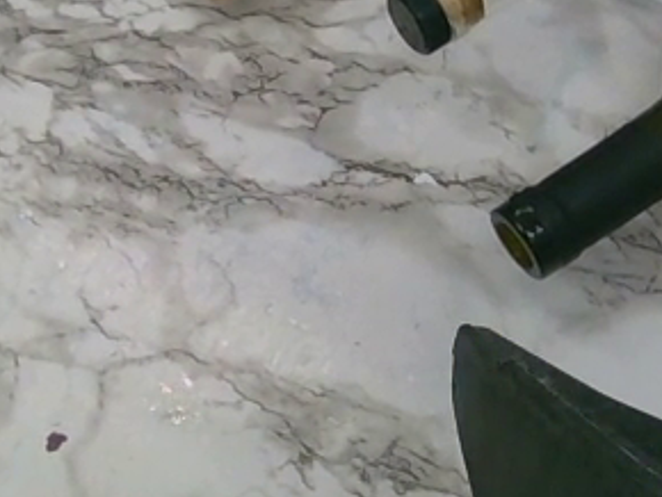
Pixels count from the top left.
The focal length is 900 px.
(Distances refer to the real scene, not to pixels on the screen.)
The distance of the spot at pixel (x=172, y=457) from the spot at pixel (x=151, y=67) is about 18.2 centimetres.
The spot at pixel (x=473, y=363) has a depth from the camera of 13.9 centimetres.
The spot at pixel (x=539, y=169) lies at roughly 37.4 centimetres from the camera.
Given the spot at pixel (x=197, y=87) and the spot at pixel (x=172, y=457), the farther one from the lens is the spot at pixel (x=197, y=87).
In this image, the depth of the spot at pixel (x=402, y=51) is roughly 40.1 centimetres.
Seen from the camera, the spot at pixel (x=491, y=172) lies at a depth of 37.6 centimetres.
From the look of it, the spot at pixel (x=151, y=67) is 41.7 centimetres from the camera.
